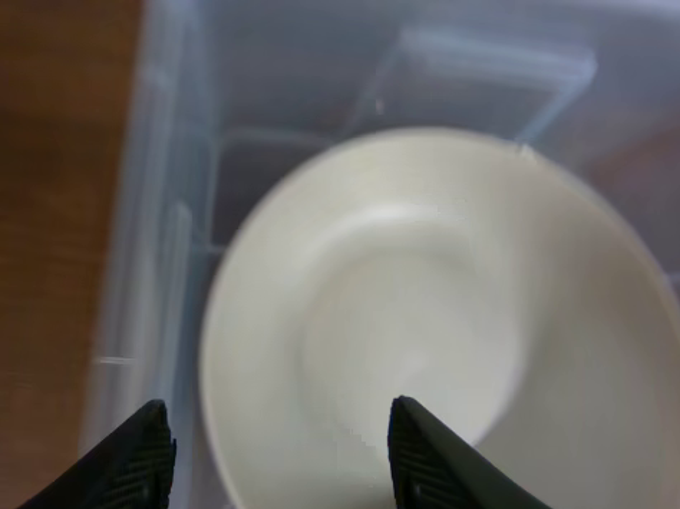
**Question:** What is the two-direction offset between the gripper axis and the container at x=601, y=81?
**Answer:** right 14.5 cm, up 5.3 cm

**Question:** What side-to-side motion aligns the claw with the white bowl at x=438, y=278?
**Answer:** right 8.2 cm

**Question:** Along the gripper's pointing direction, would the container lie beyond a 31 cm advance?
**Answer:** no

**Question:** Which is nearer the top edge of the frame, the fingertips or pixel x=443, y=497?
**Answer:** the fingertips

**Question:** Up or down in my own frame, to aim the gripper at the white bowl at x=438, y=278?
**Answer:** down

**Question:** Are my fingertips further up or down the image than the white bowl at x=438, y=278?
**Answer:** down

